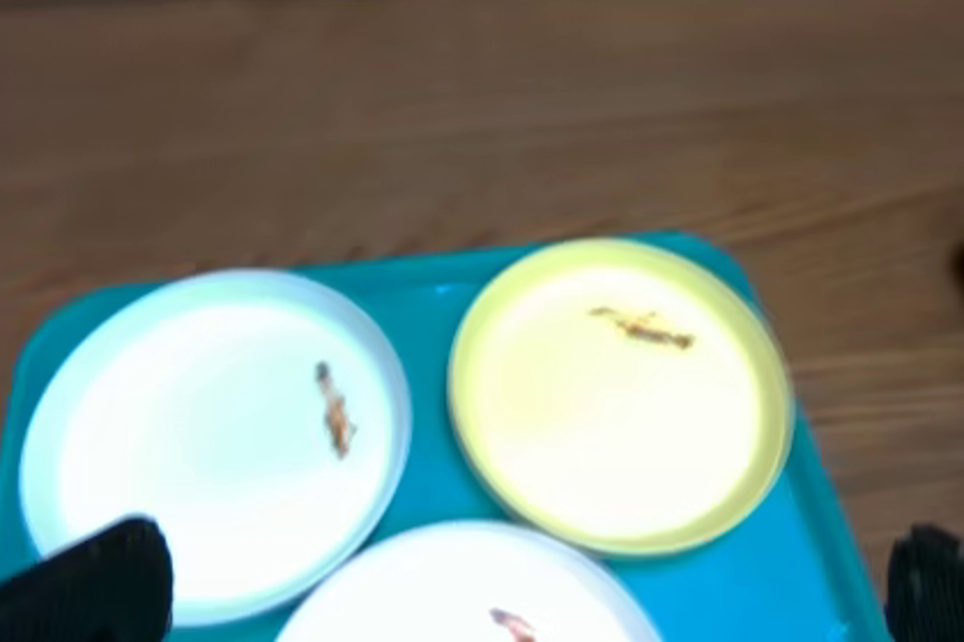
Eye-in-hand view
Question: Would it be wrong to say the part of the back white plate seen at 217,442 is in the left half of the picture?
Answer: no

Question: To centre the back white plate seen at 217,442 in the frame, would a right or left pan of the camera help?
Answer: left

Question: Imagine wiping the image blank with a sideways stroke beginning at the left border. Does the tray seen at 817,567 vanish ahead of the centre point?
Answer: no

